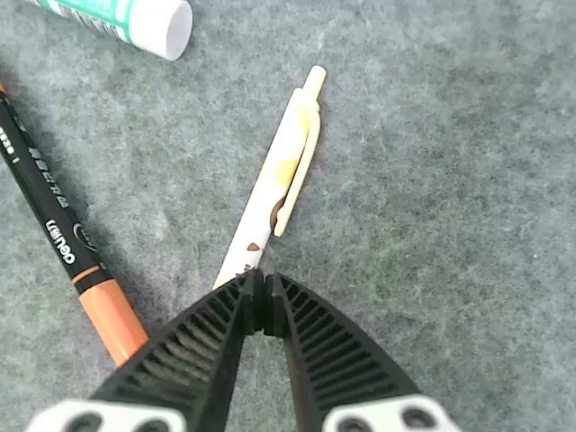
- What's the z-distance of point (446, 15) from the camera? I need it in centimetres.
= 15.7
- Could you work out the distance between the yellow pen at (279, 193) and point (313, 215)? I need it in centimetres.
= 1.5
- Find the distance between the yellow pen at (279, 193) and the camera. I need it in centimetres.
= 14.1
